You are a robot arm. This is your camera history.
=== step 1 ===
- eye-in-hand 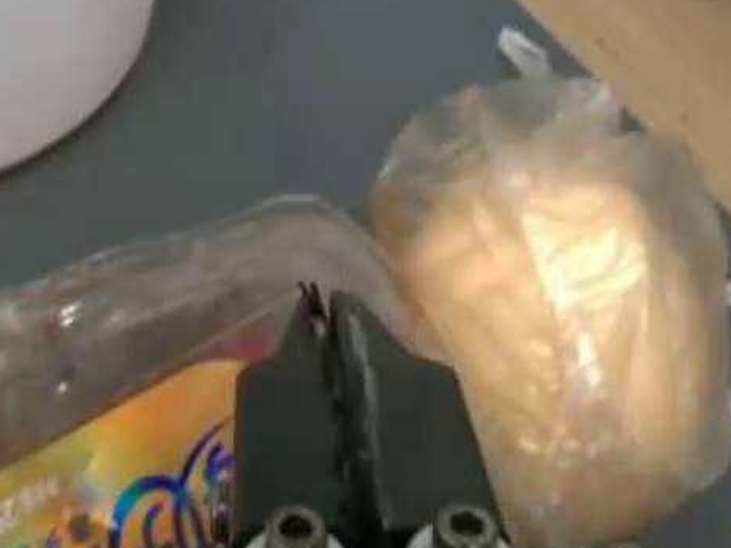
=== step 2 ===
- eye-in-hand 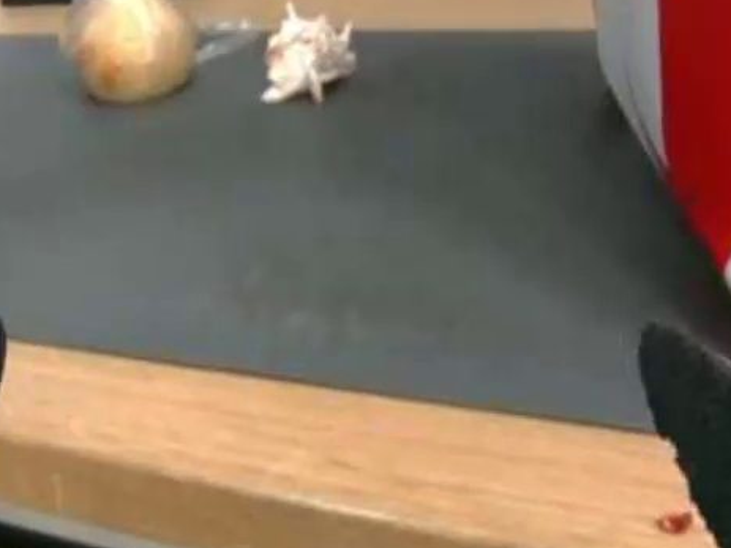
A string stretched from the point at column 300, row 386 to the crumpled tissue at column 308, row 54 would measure 26.0cm.
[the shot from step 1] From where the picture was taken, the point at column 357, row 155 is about 25.1cm away.
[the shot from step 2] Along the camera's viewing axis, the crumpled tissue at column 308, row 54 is 49.2cm out.
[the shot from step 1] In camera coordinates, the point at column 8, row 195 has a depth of 20.2cm.
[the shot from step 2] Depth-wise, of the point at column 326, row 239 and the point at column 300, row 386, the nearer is the point at column 300, row 386.
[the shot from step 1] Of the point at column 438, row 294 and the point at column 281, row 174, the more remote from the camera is the point at column 281, row 174.
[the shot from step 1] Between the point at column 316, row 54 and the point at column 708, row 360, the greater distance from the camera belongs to the point at column 316, row 54.
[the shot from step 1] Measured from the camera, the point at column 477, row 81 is 29.5cm away.
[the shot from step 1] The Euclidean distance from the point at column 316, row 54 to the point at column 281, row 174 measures 5.6cm.
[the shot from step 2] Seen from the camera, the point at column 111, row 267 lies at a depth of 33.5cm.
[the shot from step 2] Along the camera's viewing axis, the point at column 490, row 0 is 70.0cm out.
